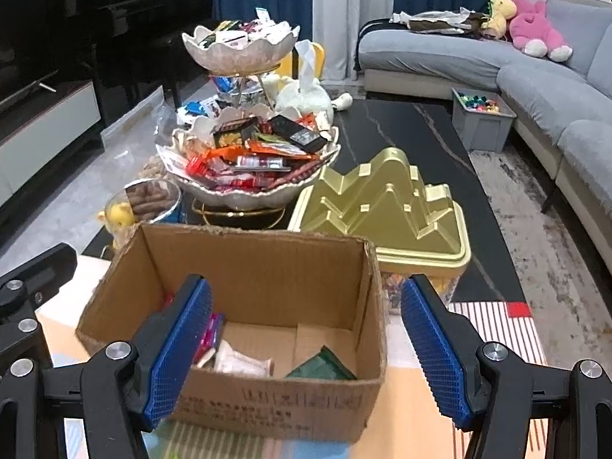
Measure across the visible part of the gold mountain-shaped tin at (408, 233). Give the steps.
True size: about 19.1 cm
Edges: (320, 173), (464, 271)
Apparent size = sqrt((464 - 320)^2 + (271 - 173)^2) = 174 px
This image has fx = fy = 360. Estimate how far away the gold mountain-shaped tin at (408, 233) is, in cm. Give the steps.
Distance from the camera = focal length * true size / apparent size = 360 * 19.1 / 174 = 39.5 cm
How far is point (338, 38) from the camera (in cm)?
240.4
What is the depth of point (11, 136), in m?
1.014
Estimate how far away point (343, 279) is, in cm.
34.8
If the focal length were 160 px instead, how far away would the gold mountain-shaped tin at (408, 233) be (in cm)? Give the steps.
Distance from the camera = focal length * true size / apparent size = 160 * 19.1 / 174 = 17.6 cm
